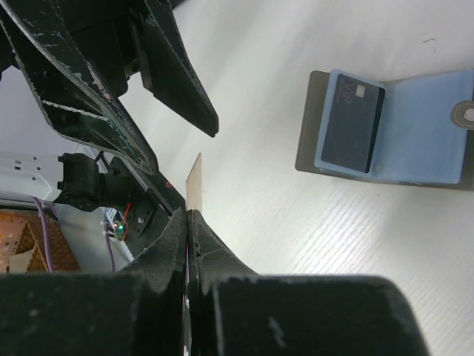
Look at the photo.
How far is the black VIP card near (358, 96) from me, looking through this camera (millimeters)? Leave out the unit. -> 305
I'm curious how long the black VIP card near (358, 96) is. Use millimeters. Leave out the unit. -> 84
